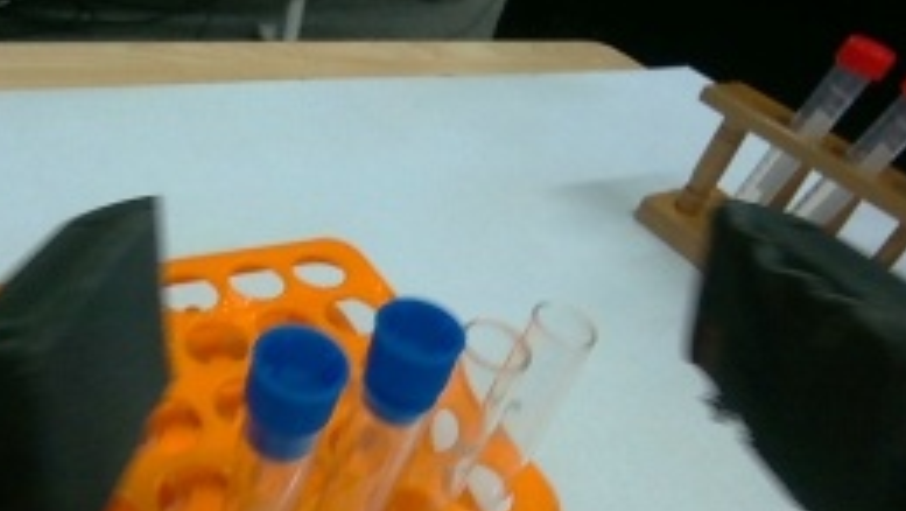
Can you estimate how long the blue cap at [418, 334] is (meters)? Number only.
0.021
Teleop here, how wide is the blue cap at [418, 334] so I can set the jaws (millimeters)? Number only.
14
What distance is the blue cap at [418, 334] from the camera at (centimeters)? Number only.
13.6
